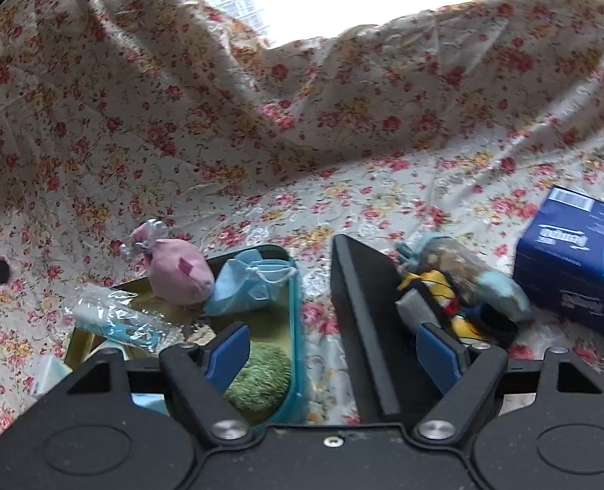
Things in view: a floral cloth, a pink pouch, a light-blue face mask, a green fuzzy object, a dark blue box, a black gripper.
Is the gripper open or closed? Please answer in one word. Open
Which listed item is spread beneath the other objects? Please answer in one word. Cloth
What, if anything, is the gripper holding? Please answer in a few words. Nothing at all
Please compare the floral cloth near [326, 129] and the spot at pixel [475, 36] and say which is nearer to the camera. spot at pixel [475, 36]
